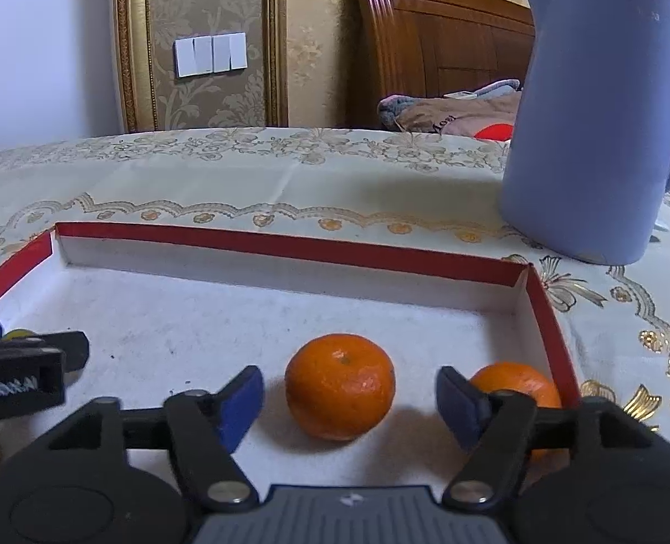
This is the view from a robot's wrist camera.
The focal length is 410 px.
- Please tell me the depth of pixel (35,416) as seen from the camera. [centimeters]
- ~15.6 centimeters
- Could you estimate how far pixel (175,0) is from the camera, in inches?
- ~28.0 inches
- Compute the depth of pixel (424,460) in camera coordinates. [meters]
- ~0.150 meters
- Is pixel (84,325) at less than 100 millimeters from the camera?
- No
